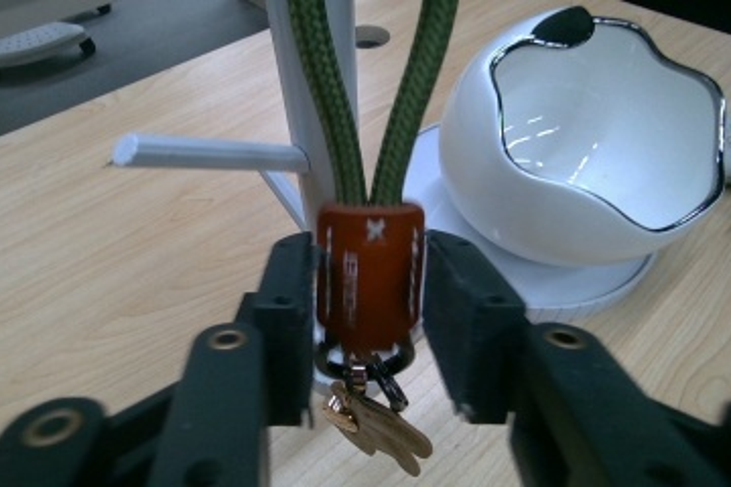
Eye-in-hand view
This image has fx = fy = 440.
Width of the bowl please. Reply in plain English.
The true width of the bowl is 4.8 inches.
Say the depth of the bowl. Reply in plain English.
From the lens, the bowl is about 10.4 inches away.
